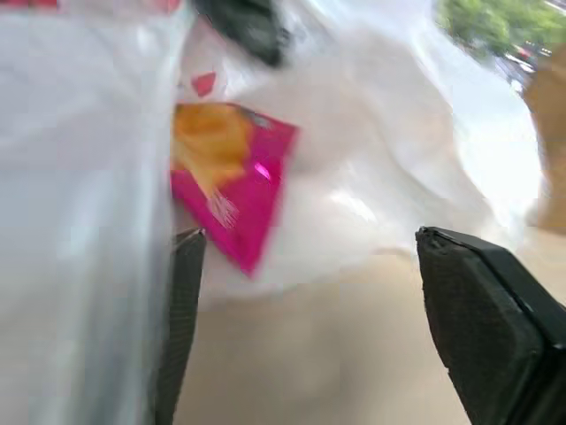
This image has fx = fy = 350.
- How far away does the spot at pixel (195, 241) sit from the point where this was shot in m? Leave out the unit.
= 0.087
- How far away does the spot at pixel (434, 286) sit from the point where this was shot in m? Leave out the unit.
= 0.088
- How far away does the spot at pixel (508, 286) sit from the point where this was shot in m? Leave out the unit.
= 0.064
